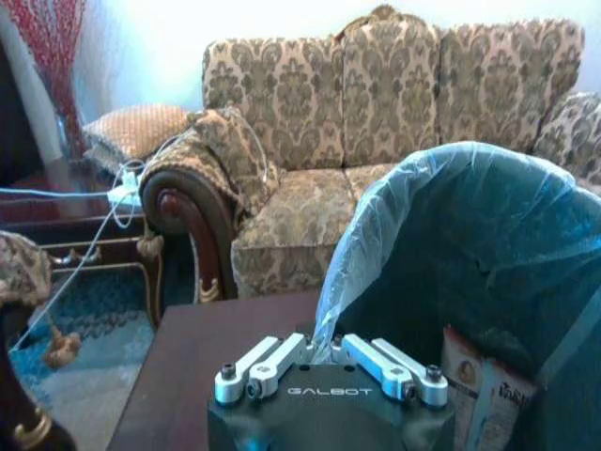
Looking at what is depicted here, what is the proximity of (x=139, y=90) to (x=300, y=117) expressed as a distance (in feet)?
3.336

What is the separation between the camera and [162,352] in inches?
25.53

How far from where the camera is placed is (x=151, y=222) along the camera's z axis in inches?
44.49

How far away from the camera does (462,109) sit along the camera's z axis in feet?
5.244

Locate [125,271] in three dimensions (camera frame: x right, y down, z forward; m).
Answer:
(-0.763, 0.137, 1.280)

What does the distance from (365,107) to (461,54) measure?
52.8 cm

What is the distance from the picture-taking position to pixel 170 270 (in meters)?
1.307

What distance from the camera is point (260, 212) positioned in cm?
124.4

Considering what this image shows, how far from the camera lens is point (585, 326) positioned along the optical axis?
0.725ft

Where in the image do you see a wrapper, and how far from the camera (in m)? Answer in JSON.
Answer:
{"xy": [484, 396], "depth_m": 0.278}

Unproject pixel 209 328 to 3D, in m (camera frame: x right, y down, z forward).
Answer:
(-0.220, 0.173, 0.699)

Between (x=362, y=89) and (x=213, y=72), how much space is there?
76.6cm

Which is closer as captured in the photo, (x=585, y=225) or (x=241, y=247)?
(x=585, y=225)

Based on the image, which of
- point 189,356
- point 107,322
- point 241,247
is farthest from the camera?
point 107,322

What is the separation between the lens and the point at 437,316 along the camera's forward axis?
0.305 m

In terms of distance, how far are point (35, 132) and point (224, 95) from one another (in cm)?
132.4

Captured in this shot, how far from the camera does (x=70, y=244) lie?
123.1 centimetres
